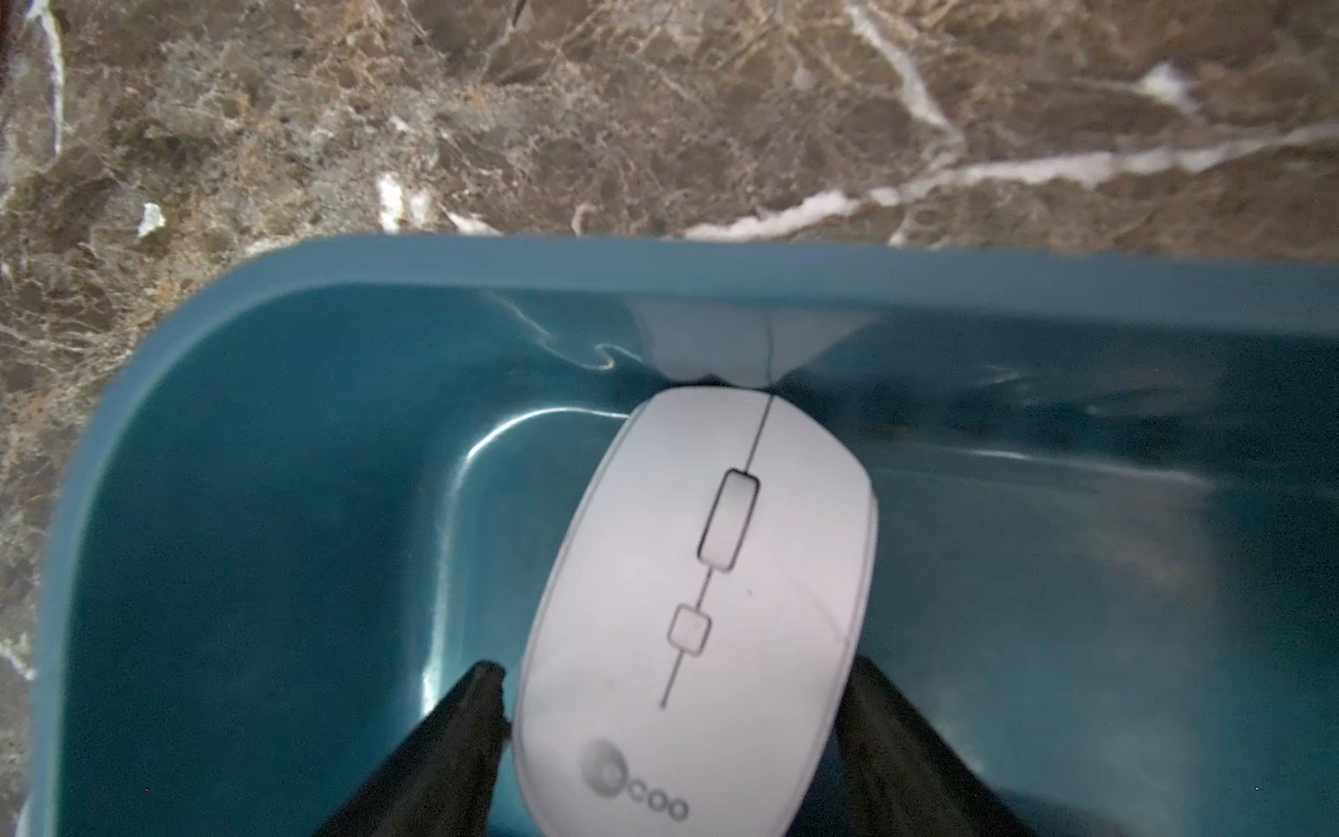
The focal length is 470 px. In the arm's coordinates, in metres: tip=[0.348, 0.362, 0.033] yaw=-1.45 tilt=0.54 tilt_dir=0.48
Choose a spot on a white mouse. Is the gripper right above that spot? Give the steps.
White mouse: pixel (696, 602)
Going straight down, the gripper lands at: (667, 688)
Error right in the picture ≈ 0.009 m
Error up in the picture ≈ 0.021 m
Picture right, in the arm's axes = (cos(yaw), sin(yaw)) = (cos(-1.45), sin(-1.45)) = (0.121, -0.993)
Picture up, in the arm's axes = (-sin(yaw), cos(yaw)) = (0.993, 0.121)
Move = error right · picture right + error up · picture up = 0.009 · (0.121, -0.993) + 0.021 · (0.993, 0.121) = (0.022, -0.006) m
Target = tip + move = (0.348, 0.362) + (0.022, -0.006) = (0.370, 0.356) m
Distance to move = √(0.022² + (-0.006)²) = 0.023 m
Lined up (within 0.02 m)? 0.023 ≥ 0.02, so no
